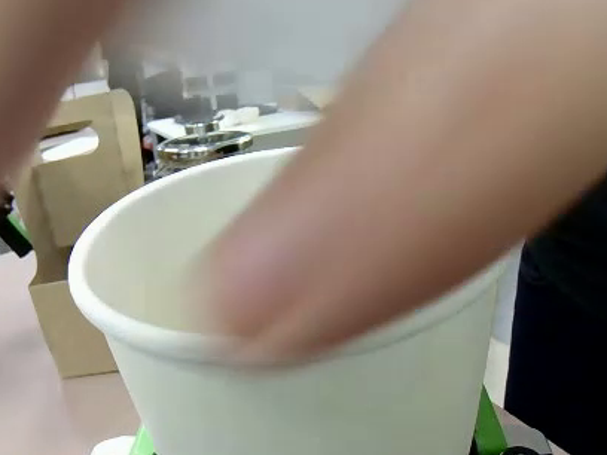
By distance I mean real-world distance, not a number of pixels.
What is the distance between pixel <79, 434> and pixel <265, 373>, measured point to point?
35.8 cm.
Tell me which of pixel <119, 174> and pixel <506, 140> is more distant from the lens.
Pixel <119, 174>.
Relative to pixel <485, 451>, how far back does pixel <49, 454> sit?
23.4 cm.
